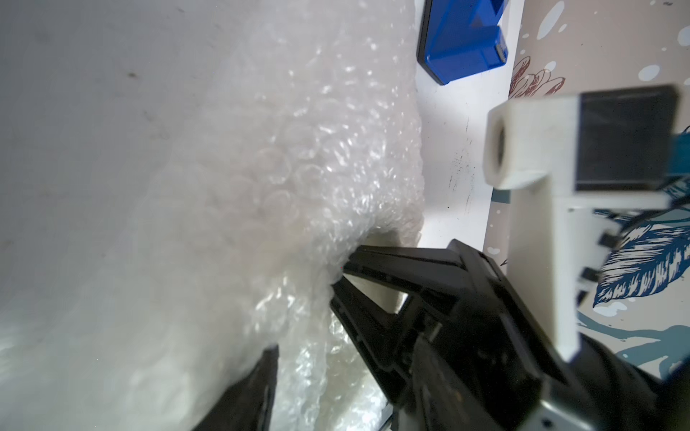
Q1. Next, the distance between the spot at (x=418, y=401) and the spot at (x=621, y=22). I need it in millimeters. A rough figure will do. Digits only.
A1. 706

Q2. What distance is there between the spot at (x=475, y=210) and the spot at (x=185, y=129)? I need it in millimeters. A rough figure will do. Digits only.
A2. 493

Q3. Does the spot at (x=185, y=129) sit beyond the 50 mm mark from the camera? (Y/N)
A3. Y

